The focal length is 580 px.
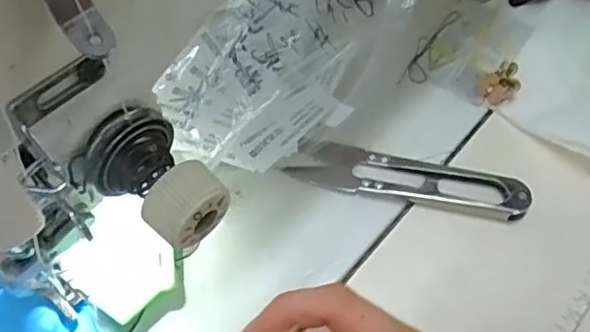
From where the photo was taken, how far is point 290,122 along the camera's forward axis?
0.288m

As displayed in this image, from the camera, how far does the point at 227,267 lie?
26.4 centimetres

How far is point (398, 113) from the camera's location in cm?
30.8

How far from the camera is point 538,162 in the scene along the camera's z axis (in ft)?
0.946

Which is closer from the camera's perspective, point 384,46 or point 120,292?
point 120,292

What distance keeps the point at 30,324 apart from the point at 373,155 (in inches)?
6.77

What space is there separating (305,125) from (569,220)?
0.436 ft

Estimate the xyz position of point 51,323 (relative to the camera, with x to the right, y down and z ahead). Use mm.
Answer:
(-102, 66, 245)

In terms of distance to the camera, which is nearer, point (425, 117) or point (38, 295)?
point (38, 295)

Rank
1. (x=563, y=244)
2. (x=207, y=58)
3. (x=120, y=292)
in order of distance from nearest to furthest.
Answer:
(x=120, y=292), (x=563, y=244), (x=207, y=58)

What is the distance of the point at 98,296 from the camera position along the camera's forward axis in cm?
24.5

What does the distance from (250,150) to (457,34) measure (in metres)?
0.143

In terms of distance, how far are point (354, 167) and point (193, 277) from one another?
93mm

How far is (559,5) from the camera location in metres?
0.339

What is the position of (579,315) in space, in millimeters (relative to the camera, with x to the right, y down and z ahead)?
(123, 64, 251)

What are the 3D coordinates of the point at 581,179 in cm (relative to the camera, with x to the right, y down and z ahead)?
(14.0, 0.6, 28.5)

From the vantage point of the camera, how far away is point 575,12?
1.106 feet

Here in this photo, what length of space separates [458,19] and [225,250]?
7.42 inches

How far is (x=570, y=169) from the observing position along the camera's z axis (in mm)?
288

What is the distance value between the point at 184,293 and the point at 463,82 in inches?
7.20

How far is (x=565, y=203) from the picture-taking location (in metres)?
0.277

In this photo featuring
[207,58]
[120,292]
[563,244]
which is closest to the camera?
[120,292]

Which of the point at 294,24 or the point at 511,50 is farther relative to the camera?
the point at 511,50
